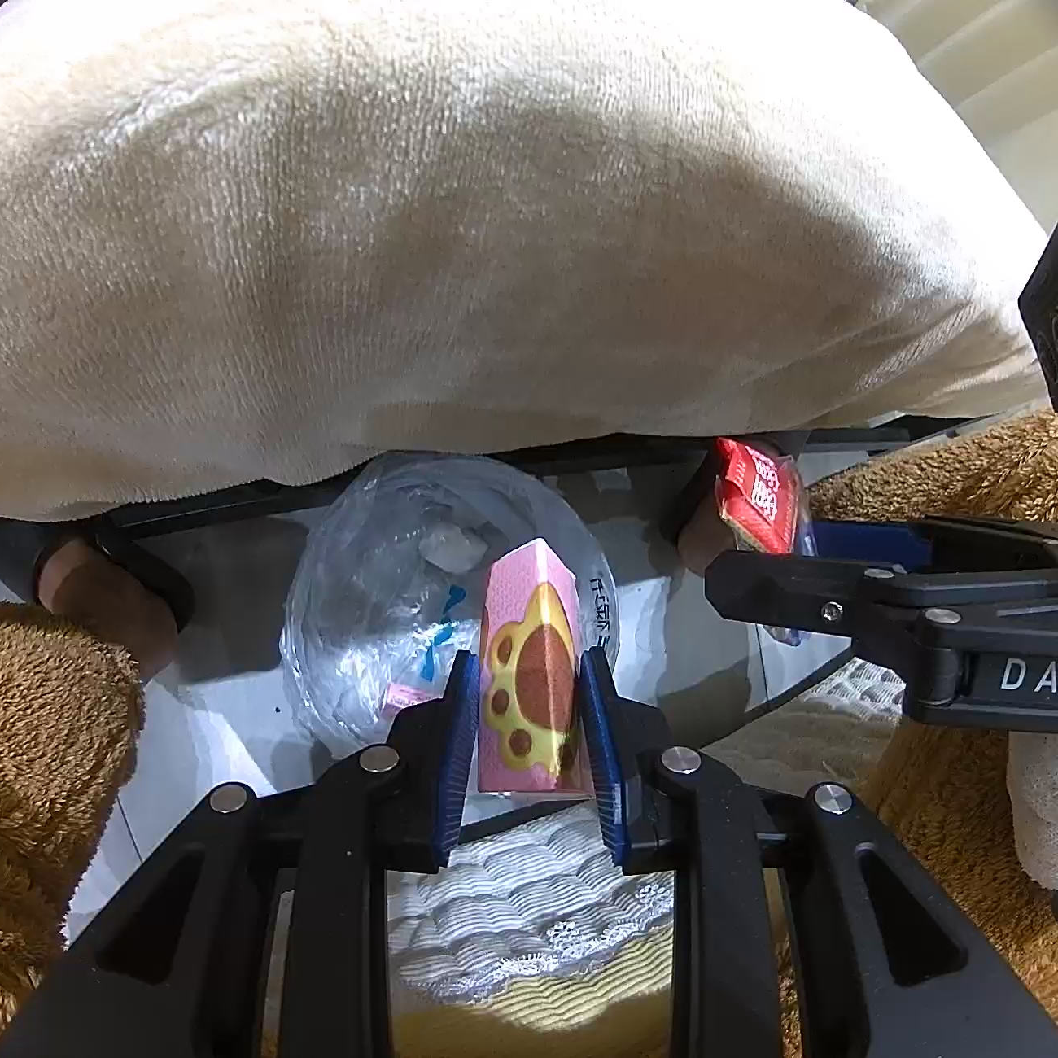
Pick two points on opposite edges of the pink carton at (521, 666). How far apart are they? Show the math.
Physical span: about 2.2 cm
Edges: (481, 666), (575, 666)
Span in the image = 575 - 481 = 94 px
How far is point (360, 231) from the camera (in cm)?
7.0
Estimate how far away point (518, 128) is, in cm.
6.1
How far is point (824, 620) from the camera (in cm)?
10.0
